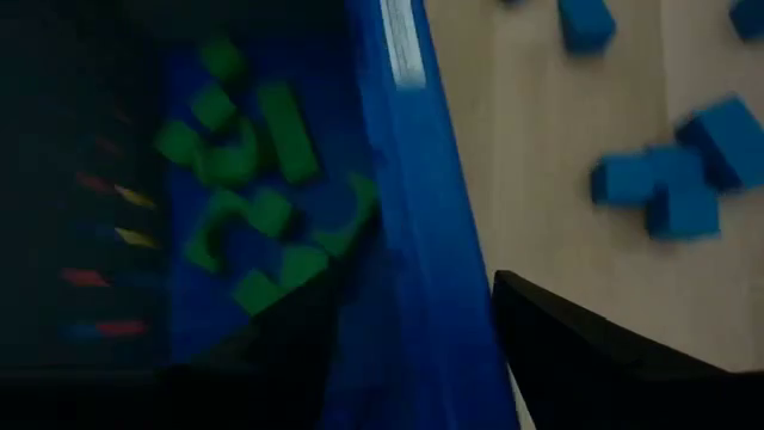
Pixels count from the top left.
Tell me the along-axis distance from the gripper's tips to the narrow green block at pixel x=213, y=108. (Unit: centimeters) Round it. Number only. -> 21
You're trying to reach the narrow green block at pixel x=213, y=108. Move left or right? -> left
